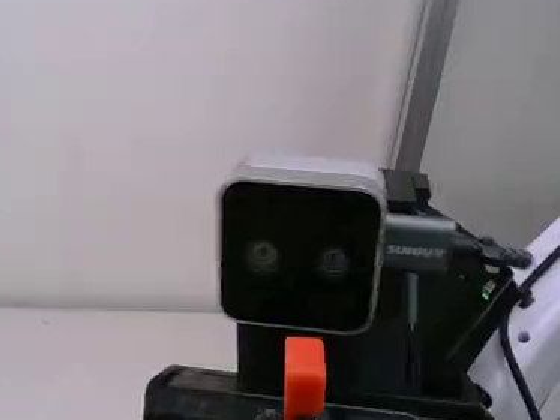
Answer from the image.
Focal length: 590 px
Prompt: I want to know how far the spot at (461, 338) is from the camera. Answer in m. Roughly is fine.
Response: 0.26 meters

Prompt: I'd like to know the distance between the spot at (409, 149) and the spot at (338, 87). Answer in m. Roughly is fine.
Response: 0.14 meters

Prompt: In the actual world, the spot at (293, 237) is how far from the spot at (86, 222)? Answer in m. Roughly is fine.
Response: 0.79 meters

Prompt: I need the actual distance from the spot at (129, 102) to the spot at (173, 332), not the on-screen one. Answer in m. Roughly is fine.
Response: 0.35 meters

